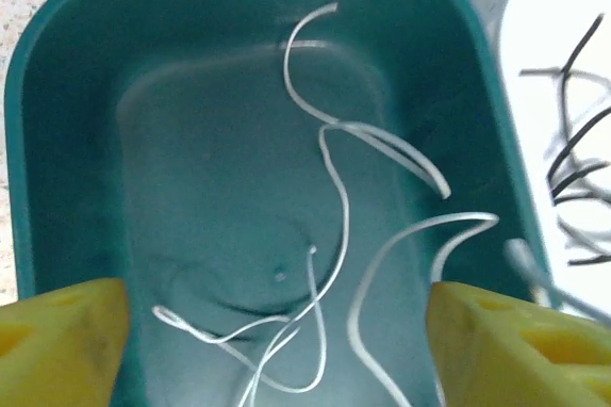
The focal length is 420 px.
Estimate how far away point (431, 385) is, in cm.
18.5
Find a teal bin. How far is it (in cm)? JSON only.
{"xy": [167, 172], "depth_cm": 19.0}
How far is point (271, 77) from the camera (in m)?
0.200
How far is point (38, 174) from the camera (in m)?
0.131
